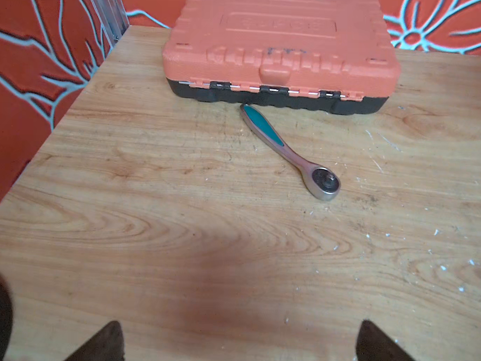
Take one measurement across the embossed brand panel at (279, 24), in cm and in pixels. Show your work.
Actual span ≈ 13.6 cm
Edges: (225, 21), (336, 28)
Span in pixels = sqrt((336 - 225)^2 + (28 - 21)^2) = 111 px
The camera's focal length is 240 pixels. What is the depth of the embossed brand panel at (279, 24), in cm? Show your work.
Distance from the camera = focal length * actual span / span in pixels = 240 * 13.6 / 111 = 29.4 cm
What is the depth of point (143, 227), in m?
0.224
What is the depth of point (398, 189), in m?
0.240
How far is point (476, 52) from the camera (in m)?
0.378
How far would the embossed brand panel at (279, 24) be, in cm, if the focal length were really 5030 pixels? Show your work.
Distance from the camera = focal length * actual span / span in pixels = 5030 * 13.6 / 111 = 616.3 cm
